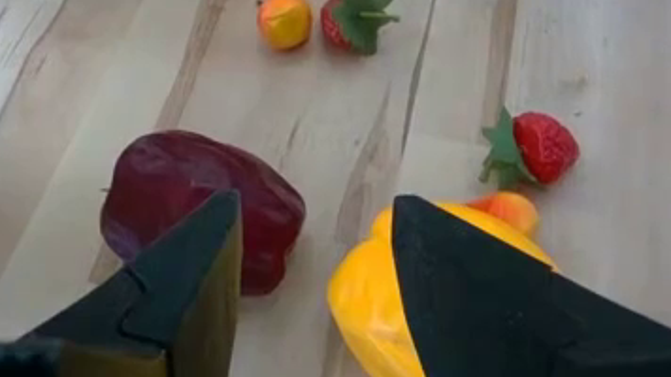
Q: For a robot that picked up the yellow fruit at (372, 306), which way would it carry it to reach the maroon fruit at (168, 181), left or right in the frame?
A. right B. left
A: B
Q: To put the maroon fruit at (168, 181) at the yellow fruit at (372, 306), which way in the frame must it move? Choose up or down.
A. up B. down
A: B
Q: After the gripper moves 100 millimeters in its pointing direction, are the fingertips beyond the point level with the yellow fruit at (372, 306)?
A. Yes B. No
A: A
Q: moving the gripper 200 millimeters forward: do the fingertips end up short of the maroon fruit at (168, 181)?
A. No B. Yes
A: A
